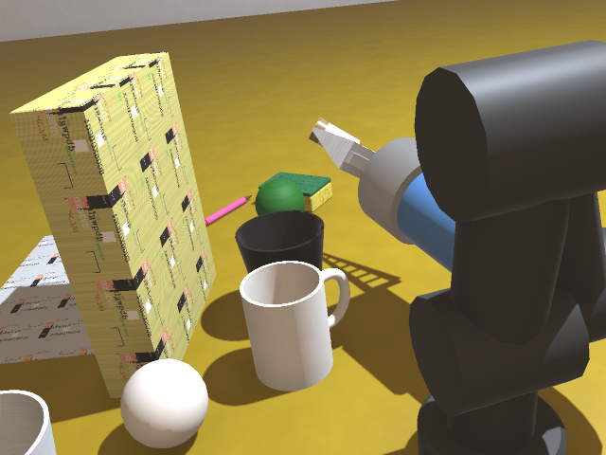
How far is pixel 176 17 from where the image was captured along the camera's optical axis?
3359 millimetres

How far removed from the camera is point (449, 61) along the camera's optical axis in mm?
1577

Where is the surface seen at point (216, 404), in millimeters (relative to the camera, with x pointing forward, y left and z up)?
(485, 74, -150)

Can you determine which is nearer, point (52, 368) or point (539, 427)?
point (539, 427)

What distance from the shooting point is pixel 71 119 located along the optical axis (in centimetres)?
39.0

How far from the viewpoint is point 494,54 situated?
1584mm

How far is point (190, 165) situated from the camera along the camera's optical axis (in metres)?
0.611

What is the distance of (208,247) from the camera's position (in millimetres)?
655

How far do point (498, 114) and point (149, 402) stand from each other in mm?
315

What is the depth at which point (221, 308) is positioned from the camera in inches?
24.19

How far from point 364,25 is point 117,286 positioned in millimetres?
2179

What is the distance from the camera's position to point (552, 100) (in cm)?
24.2

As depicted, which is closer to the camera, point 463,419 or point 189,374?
point 463,419

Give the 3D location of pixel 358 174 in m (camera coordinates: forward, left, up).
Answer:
(0.517, -0.050, 0.048)

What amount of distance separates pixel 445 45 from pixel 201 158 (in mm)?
1060

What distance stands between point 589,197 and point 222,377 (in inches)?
13.72

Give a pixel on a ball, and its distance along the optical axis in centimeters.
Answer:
(279,197), 72.9 centimeters

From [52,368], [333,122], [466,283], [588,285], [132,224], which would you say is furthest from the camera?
[333,122]

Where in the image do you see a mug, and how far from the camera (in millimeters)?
(292,327), 459 millimeters
